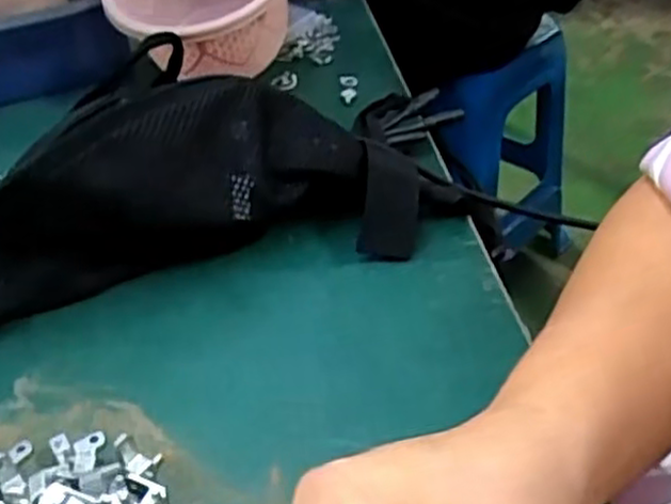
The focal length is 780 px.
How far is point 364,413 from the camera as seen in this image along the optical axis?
37.1cm

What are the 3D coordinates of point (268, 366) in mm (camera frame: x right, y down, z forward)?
(-35, 59, 399)

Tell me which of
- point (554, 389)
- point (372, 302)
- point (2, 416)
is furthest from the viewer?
point (372, 302)

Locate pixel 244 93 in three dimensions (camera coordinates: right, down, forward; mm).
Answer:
(-51, -89, 437)

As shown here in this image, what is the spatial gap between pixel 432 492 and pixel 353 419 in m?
0.160

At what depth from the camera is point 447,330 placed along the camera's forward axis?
41.5 centimetres

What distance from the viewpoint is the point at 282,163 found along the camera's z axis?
448mm

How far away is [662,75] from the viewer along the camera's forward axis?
1807 millimetres

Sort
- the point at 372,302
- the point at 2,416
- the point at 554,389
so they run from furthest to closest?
1. the point at 372,302
2. the point at 2,416
3. the point at 554,389

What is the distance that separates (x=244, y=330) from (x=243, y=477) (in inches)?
3.68

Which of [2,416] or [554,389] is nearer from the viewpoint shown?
[554,389]

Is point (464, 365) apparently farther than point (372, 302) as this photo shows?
No

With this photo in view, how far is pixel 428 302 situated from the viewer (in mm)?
432

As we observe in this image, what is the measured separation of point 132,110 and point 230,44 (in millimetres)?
179

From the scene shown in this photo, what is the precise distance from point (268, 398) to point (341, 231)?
127 mm

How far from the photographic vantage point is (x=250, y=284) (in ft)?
1.483

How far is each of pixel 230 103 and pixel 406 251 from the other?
0.131 metres

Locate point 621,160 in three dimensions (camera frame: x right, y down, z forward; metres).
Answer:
(0.633, -0.203, 1.736)

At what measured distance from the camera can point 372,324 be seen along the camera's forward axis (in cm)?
42.1

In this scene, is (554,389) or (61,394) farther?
(61,394)

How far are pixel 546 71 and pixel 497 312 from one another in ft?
2.767

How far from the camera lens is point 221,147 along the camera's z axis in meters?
0.432

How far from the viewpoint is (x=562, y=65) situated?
1206 millimetres
